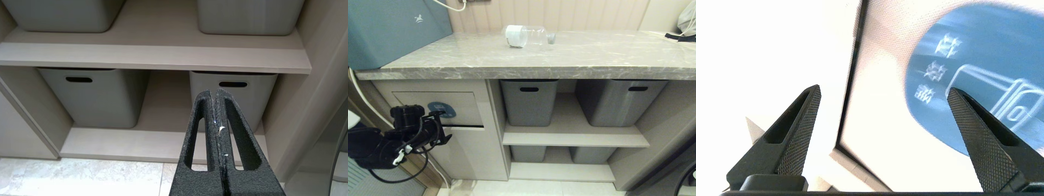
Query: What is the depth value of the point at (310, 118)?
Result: 528 millimeters
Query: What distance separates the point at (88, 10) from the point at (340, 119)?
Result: 565 millimeters
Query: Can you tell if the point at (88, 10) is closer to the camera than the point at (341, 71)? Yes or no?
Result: No
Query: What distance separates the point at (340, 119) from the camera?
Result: 386 millimeters
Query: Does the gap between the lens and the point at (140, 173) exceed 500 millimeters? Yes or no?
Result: Yes
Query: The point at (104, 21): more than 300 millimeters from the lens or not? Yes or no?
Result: Yes
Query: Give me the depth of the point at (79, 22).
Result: 596 millimeters
